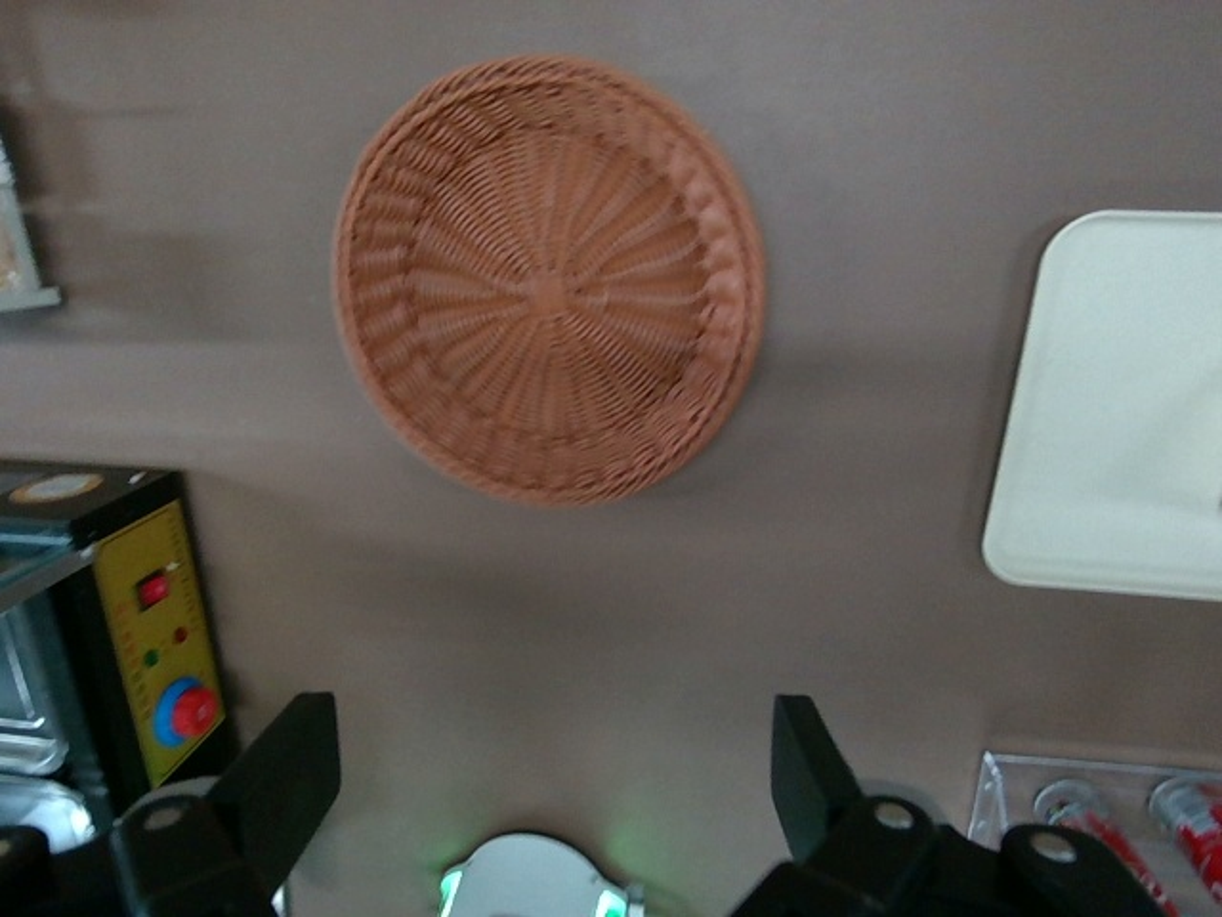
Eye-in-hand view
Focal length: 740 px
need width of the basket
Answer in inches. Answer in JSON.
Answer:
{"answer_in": 11.7}
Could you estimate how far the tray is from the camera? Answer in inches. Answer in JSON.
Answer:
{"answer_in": 19.9}
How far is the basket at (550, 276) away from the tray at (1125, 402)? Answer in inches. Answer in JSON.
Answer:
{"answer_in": 16.1}
